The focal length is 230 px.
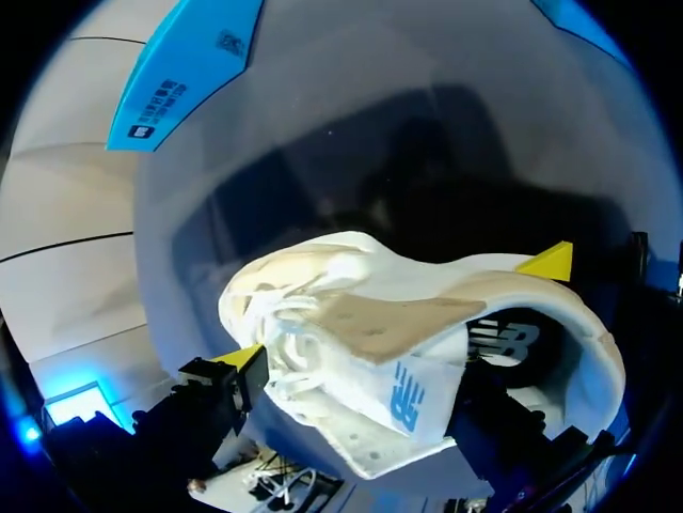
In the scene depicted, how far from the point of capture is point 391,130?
5.98 inches

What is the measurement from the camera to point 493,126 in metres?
0.116

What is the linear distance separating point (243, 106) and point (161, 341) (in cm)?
64.2

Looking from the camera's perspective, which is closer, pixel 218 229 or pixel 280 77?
pixel 280 77

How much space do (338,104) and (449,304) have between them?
0.185 meters

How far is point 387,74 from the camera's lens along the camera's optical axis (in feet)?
0.462

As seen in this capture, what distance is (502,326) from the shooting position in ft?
0.347

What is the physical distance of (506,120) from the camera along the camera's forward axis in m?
0.110

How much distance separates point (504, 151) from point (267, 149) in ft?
0.710

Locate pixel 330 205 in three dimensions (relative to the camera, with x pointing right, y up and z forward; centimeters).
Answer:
(-0.8, 4.7, 18.5)

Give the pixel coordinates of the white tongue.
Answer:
[399,401]

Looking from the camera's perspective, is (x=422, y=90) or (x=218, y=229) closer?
(x=422, y=90)

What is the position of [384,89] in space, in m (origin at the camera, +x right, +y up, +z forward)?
(0.037, 0.144, 0.146)

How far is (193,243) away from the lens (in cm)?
29.0

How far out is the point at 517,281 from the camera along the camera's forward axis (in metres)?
0.072

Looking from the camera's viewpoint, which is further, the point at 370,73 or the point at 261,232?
the point at 261,232

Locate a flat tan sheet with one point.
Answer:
[390, 321]

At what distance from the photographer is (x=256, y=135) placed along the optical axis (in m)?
0.208

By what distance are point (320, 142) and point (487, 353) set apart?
0.674 ft
